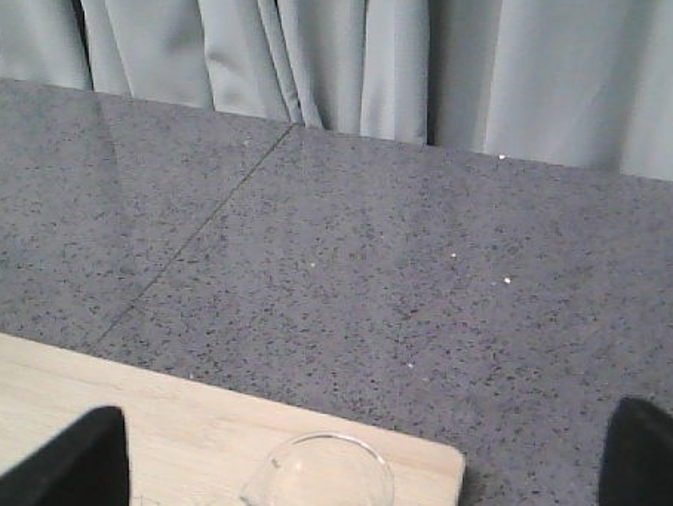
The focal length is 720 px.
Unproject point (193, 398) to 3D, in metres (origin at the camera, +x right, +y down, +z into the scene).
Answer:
(-0.070, 0.072, 0.363)

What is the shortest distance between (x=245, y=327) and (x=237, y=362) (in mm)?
30

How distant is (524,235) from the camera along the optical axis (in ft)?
1.66

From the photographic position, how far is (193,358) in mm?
412

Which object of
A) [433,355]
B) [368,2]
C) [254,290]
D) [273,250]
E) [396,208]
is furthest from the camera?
[368,2]

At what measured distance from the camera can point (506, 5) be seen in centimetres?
52.6

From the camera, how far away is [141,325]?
0.44 m

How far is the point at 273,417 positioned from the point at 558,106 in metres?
0.35

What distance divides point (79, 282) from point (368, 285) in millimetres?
182

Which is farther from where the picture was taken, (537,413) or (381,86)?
(381,86)

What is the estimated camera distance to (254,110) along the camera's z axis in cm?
66.2

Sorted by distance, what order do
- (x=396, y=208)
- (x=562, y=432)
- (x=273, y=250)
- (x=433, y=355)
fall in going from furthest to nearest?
(x=396, y=208)
(x=273, y=250)
(x=433, y=355)
(x=562, y=432)

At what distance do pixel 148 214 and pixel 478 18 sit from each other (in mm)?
290

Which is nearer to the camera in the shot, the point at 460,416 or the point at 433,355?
the point at 460,416

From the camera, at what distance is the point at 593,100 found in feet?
1.83

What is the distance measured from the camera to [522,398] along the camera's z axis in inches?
15.07

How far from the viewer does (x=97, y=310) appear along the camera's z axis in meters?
0.45

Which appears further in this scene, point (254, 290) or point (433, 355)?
point (254, 290)

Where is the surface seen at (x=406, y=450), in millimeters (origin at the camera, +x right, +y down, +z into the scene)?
(33, 91, 334)

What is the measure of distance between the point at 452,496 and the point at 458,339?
12.2 cm

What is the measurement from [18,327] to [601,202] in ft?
1.33

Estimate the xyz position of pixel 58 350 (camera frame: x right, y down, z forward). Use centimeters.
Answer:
(-14.6, 5.1, 39.2)

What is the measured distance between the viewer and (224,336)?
426 millimetres
